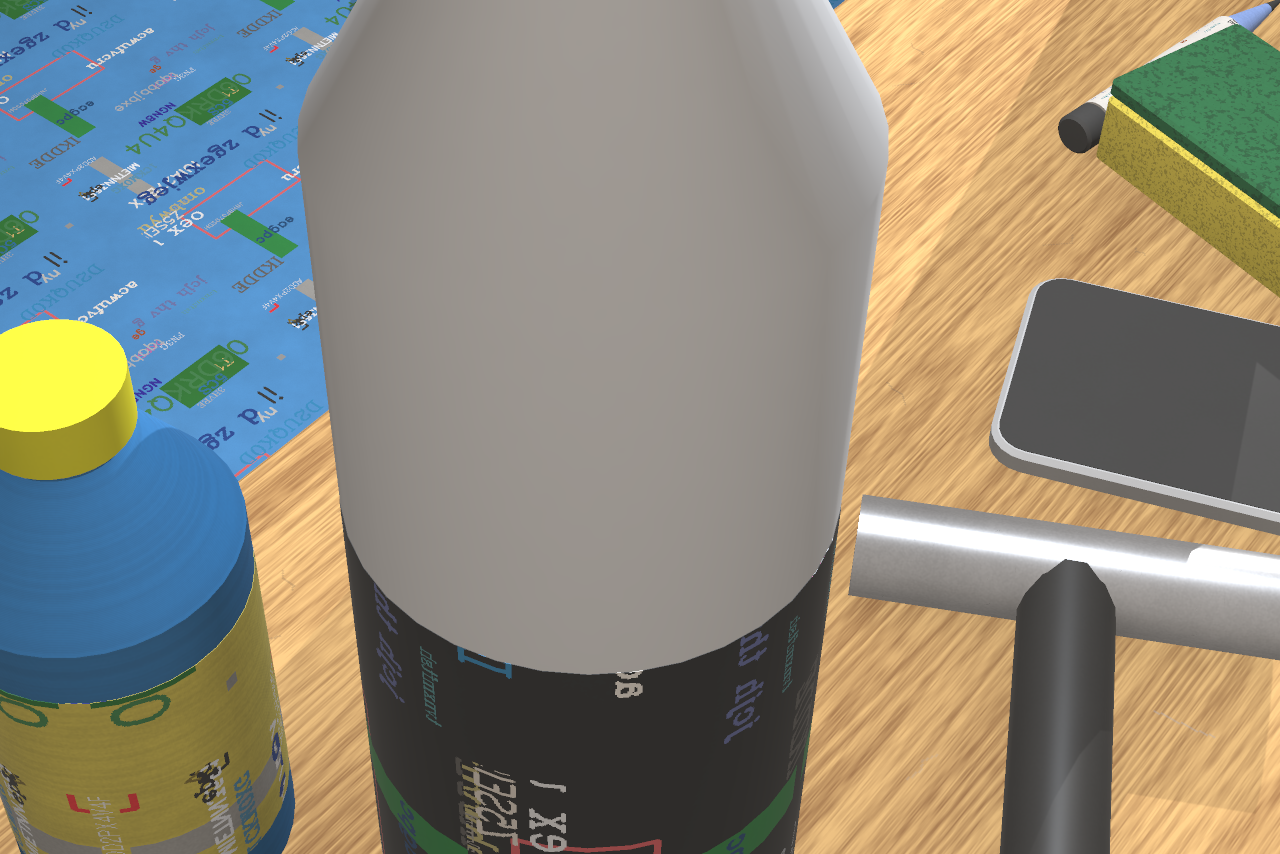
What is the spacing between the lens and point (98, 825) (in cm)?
44.6

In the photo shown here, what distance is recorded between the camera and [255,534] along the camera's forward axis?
0.56m

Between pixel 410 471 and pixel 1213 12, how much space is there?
0.51 metres

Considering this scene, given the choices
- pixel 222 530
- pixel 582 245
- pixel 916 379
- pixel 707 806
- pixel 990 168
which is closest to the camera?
pixel 582 245

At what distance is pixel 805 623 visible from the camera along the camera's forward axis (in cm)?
36.3

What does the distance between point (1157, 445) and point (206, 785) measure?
0.916 ft

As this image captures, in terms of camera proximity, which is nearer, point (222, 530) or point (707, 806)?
point (707, 806)

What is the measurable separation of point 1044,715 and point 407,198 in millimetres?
265

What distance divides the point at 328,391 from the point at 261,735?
146 mm

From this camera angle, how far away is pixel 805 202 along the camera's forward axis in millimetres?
290

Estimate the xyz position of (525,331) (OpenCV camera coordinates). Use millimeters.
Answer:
(-16, -13, 285)

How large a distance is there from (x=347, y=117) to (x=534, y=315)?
0.132ft

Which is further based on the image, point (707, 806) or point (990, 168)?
point (990, 168)

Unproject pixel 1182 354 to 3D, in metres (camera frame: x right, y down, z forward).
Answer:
(0.156, -0.021, 0.606)

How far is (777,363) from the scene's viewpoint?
301 millimetres

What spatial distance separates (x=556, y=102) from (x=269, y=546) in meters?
0.31

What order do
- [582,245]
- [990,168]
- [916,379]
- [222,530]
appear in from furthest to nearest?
[990,168] > [916,379] > [222,530] > [582,245]

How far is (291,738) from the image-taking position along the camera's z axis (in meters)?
0.52

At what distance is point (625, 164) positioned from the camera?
27.7cm

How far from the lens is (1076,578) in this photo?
52.4 centimetres

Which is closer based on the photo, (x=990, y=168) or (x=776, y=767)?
(x=776, y=767)

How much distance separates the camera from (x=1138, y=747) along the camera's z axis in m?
0.52

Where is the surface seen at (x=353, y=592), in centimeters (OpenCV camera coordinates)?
(-5.1, 2.9, 37.1)
